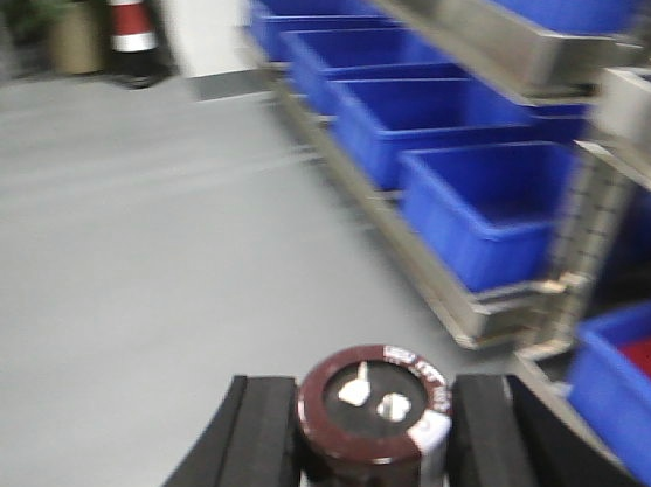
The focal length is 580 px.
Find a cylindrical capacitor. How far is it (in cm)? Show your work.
Position in the image: (375, 402)
Endpoints: (310, 452), (444, 452)
Size in the image = 444 − 310 = 134 px
Actual size ≈ 2.6 cm
Depth = focal length × actual size ÷ size in the image = 580 × 2.6 ÷ 134 = 11.3 cm
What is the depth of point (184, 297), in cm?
165.1
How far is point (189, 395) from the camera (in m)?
1.402
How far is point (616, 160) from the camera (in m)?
0.818
